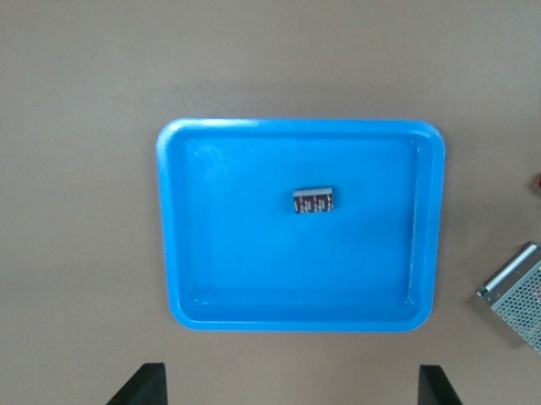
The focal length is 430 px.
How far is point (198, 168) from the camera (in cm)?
52.1
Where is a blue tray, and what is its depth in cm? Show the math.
Position in the image: (253, 264)
Endpoints: (164, 224), (438, 226)
Apparent size = sqrt((438 - 164)^2 + (226 - 224)^2) = 274 px
Physical size ≈ 33.4 cm
Distance from the camera = focal length * physical size / apparent size = 430 * 33.4 / 274 = 52.4 cm
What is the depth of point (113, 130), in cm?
51.0
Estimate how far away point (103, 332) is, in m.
0.57
